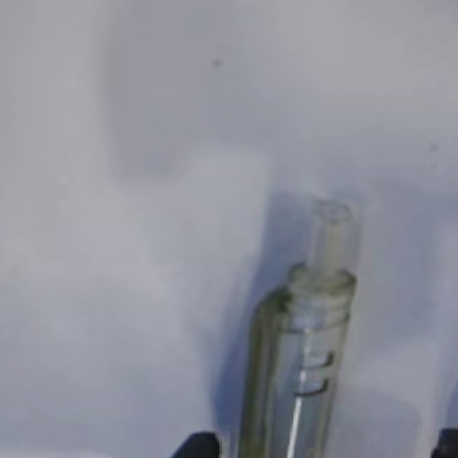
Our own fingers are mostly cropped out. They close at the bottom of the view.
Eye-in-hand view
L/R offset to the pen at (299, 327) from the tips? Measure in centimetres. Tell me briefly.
Approximately 0.4 centimeters to the left.
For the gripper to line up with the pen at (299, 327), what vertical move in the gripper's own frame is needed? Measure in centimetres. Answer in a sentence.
Moving 2.5 centimeters up aligns it.
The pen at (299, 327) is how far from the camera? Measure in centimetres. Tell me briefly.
Close to 10.8 centimeters.
